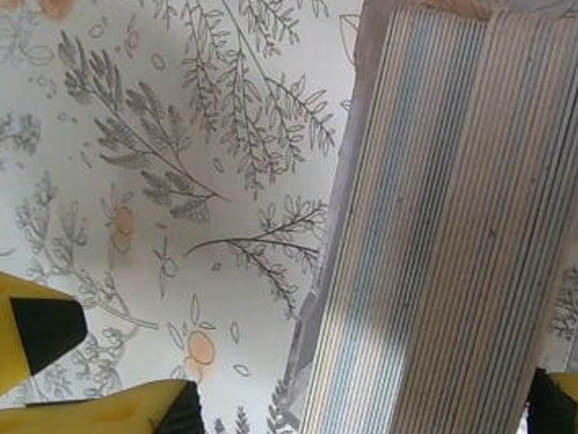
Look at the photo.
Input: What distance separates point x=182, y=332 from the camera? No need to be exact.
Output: 23 centimeters
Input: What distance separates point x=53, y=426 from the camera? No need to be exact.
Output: 8 centimeters
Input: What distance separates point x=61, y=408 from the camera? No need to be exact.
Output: 9 centimeters
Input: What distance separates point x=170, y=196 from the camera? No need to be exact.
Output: 23 centimeters
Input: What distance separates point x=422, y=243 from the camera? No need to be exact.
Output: 12 centimeters
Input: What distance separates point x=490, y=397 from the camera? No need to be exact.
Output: 11 centimeters
